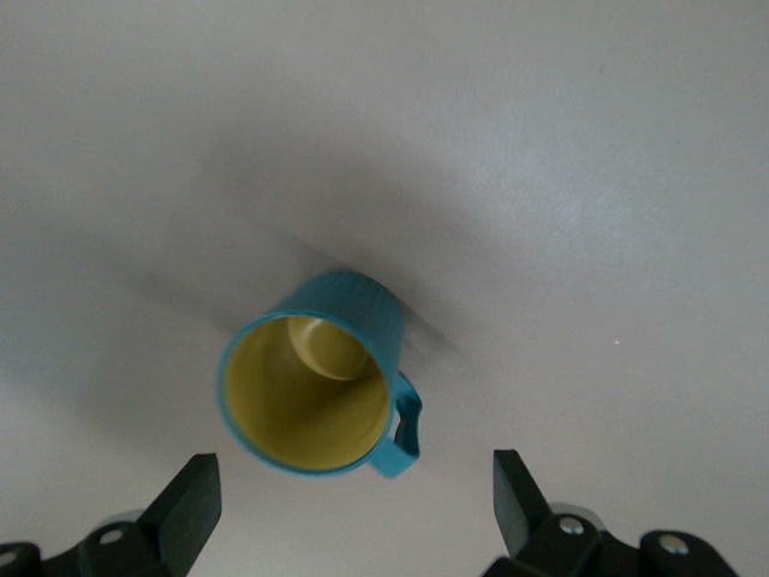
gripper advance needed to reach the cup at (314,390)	11.4 centimeters
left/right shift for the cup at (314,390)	left: 3.2 centimeters
